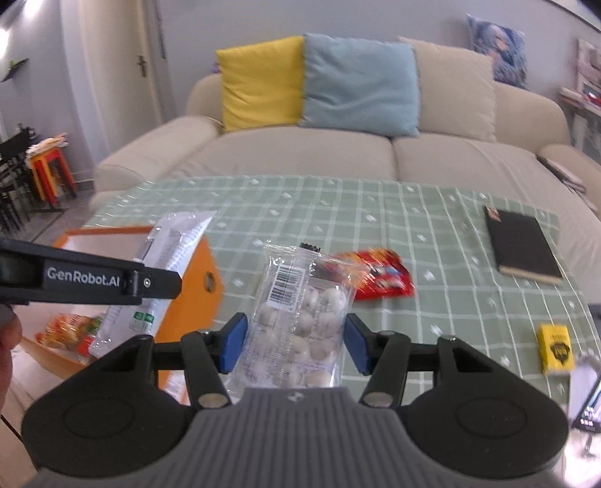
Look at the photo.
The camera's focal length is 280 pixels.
The vector from the spot at (281, 275) to the red packet at (379, 276) has a length of 0.246 meters.
As far as I can tell, the black notebook at (522, 244) is 0.404 meters from the camera.
The direct distance between the beige sofa at (301, 154) and the spot at (434, 143) works out to 0.456 meters.
Along the camera's viewing axis, the beige sofa at (301, 154) is 0.782 meters out.
distance from the spot at (315, 67) to the black notebook at (522, 244) is roughly 0.906 meters
Weighing the spot at (466, 263) against the spot at (315, 67) for camera distance, the nearer is the spot at (466, 263).
